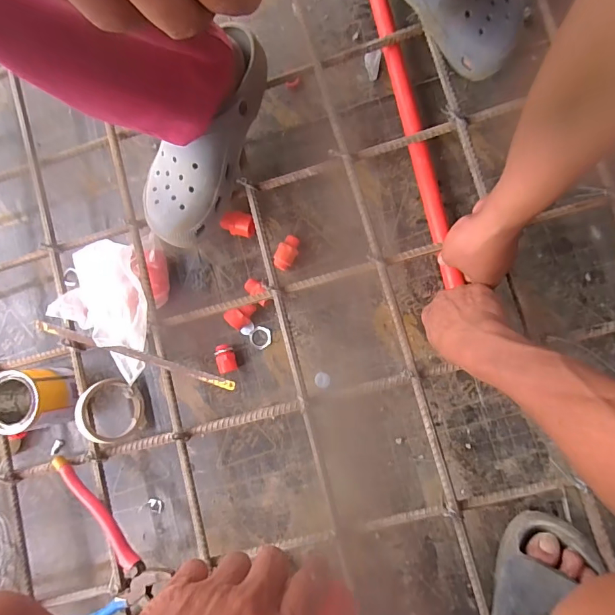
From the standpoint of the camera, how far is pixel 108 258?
56.8cm

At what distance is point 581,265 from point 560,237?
46 mm

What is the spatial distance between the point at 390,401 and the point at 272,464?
19.3 cm

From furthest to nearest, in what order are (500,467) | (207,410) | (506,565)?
1. (207,410)
2. (500,467)
3. (506,565)

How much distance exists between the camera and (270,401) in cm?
60.8

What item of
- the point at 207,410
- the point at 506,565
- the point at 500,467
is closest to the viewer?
the point at 506,565

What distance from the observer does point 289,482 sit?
1.965ft

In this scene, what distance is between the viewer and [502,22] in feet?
1.702

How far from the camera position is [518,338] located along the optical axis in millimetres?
393

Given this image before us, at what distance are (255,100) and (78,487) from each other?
1.866 ft

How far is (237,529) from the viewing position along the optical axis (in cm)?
59.7

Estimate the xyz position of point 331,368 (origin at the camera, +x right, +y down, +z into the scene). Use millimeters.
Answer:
(35, 88, 604)

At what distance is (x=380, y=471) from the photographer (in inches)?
22.61

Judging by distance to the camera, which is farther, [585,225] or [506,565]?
[585,225]

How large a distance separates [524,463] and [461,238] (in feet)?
1.037

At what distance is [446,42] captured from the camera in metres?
0.532

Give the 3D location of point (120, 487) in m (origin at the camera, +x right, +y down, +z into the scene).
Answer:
(-0.282, 0.270, 0.632)

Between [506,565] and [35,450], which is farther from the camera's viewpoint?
[35,450]

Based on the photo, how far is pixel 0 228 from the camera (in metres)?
0.708

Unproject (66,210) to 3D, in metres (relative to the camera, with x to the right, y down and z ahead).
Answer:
(-0.402, -0.162, 0.701)

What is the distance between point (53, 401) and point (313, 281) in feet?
1.316

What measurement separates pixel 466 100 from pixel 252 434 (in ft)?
1.888

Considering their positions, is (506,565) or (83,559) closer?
(506,565)
